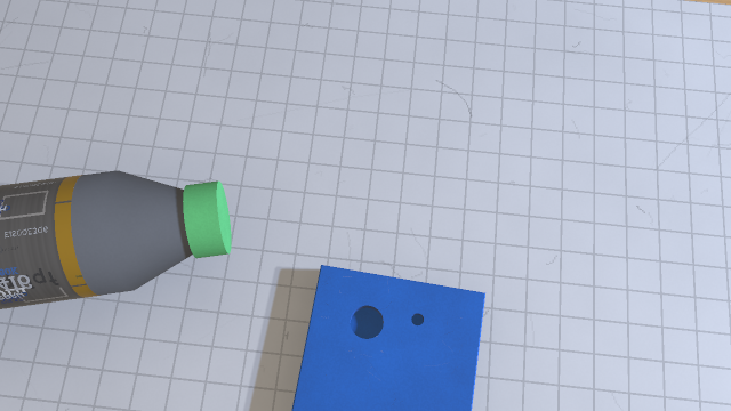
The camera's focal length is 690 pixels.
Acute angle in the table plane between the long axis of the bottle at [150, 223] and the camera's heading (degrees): 80
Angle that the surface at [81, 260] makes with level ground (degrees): 41
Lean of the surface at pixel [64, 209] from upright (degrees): 83
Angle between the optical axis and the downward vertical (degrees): 19
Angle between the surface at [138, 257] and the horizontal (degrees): 55
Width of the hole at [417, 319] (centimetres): 0.5
